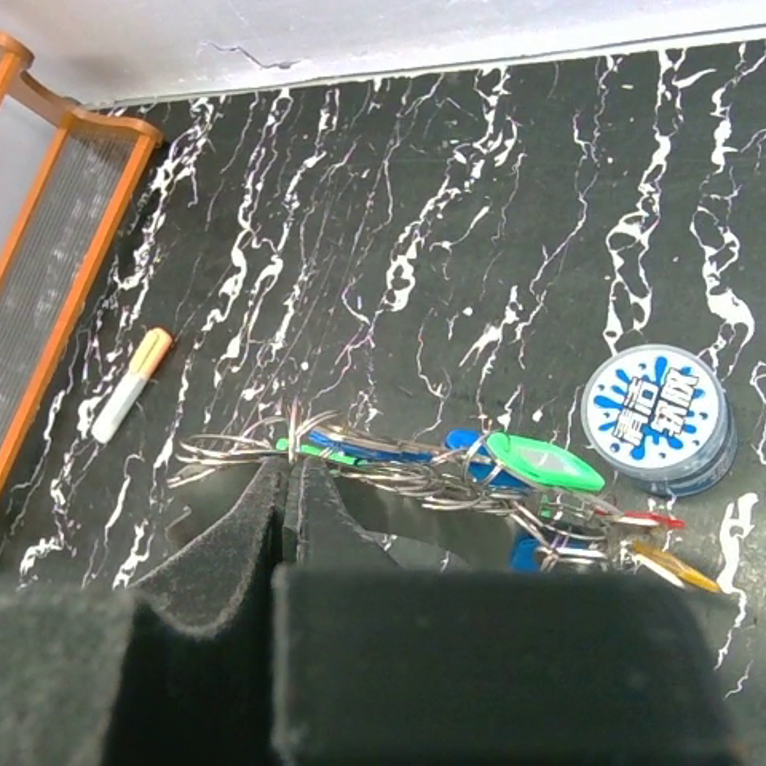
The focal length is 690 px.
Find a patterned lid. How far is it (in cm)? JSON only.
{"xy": [659, 418], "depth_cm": 32.5}
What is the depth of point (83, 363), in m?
0.704
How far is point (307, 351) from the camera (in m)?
0.546
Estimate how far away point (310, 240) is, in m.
0.577
